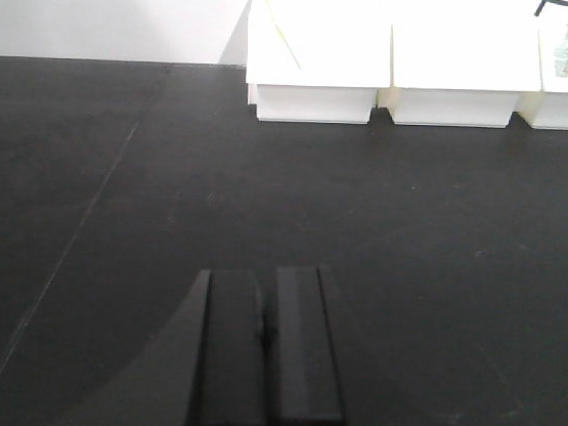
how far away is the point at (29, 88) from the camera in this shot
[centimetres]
~61.7 cm.
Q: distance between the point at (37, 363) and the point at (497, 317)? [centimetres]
~28.1 cm.
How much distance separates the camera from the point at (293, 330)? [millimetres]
~91 mm.
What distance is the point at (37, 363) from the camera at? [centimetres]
~28.6 cm.
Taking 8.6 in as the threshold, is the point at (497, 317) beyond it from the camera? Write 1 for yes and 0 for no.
1
